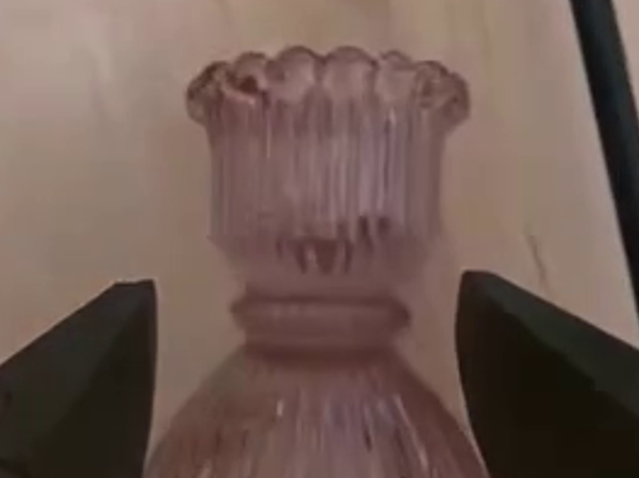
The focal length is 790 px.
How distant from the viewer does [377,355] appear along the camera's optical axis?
0.10 meters

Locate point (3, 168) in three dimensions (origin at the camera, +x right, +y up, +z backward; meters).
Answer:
(-0.050, 0.011, -0.119)

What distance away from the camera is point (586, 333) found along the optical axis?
89 millimetres

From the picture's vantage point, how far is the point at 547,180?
13.8 cm

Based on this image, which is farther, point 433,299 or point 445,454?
point 433,299

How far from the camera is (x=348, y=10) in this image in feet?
0.42

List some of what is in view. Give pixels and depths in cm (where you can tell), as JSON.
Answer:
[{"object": "pinkish glass holder", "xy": [319, 265]}, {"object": "black stem", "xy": [598, 95], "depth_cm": 13.1}]

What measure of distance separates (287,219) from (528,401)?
0.115 feet

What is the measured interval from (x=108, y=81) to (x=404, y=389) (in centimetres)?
6.4

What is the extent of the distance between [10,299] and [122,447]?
0.05 meters

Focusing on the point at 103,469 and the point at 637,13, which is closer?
the point at 103,469

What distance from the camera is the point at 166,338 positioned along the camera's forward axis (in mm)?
128

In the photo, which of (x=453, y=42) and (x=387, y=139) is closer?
(x=387, y=139)

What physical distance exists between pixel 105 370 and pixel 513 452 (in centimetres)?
4.8

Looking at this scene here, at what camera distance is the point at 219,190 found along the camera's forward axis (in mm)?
104

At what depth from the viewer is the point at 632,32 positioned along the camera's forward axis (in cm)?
13.8

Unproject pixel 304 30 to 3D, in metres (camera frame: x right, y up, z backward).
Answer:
(-0.003, 0.034, -0.126)

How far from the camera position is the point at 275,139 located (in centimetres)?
10.0
